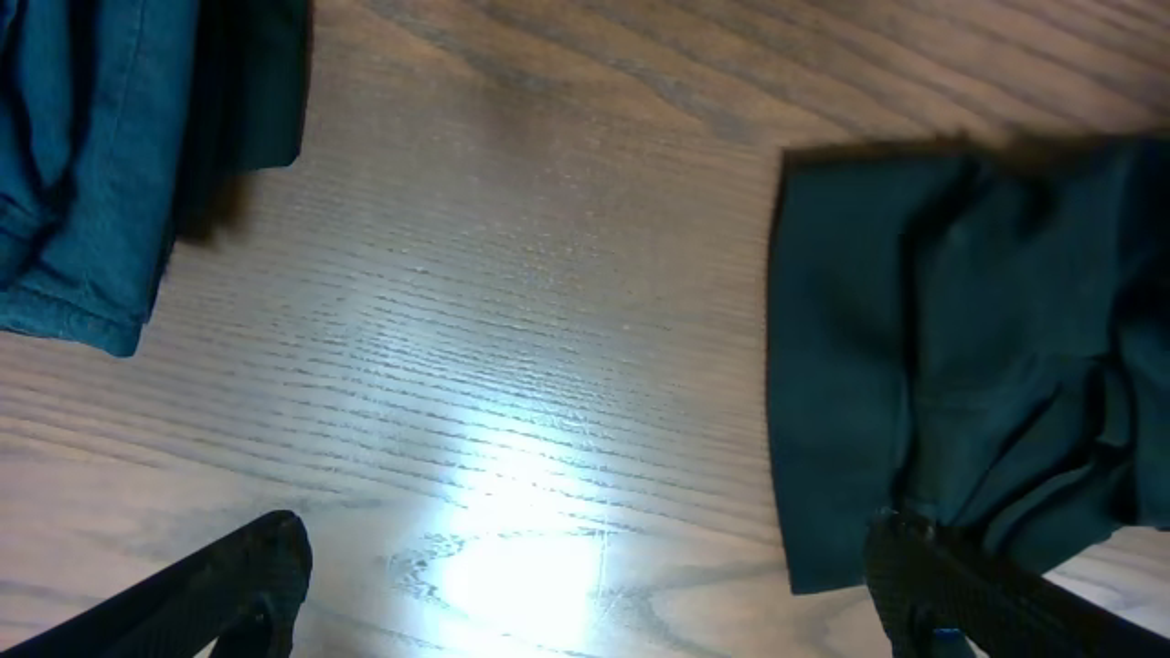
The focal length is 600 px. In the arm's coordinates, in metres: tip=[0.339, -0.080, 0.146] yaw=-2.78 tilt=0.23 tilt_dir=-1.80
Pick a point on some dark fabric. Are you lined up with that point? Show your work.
Dark fabric: at (969, 280)
Going straight down, the gripper lands at: (537, 312)
Offset right in the image ≈ 0.187 m
Offset up in the image ≈ 0.013 m
Image right, in the arm's axes = (cos(yaw), sin(yaw)) = (cos(-2.78), sin(-2.78)) = (-0.935, -0.354)
Image up, in the arm's axes = (-sin(yaw), cos(yaw)) = (0.354, -0.935)
Move = offset right * image right + offset up * image up = 0.187 * (-0.935, -0.354) + 0.013 * (0.354, -0.935) = (-0.170, -0.078) m
Goal = tip + move = (0.339, -0.080) + (-0.170, -0.078) = (0.169, -0.158) m
Distance to move = sqrt((-0.170)^2 + (-0.078)^2) = 0.187 m
Lined up (within 0.02 m)? 0.187 >= 0.02, so no
